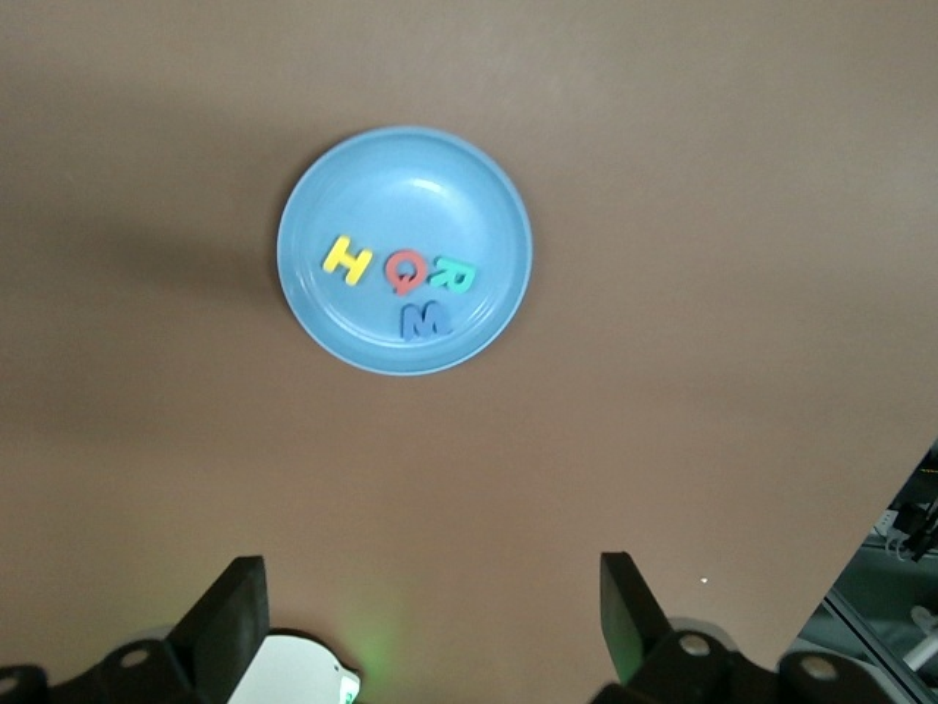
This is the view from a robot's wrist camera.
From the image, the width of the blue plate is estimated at 19.5 cm.
